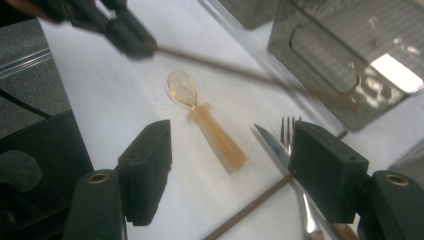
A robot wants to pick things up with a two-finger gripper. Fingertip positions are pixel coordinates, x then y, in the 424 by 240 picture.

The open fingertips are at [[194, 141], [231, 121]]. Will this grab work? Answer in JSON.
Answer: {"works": true}

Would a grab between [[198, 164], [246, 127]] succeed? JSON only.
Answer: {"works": true}

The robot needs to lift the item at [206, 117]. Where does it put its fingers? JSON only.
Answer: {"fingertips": [[200, 141], [229, 125]]}

